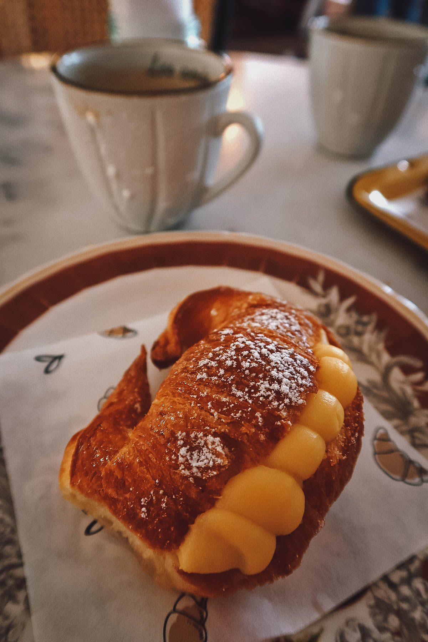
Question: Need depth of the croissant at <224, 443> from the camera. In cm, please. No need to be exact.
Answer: The camera is 15 cm from the croissant at <224, 443>.

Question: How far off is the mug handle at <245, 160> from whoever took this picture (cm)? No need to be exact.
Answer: The camera is 27 cm from the mug handle at <245, 160>.

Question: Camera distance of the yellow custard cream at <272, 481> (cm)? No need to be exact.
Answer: Around 15 cm.

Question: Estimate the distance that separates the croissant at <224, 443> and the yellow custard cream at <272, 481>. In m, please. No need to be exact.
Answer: Roughly 0.02 m in a straight line.

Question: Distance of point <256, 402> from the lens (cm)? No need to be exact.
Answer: 16 cm, roughly.

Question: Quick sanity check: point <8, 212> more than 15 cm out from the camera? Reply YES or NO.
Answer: YES

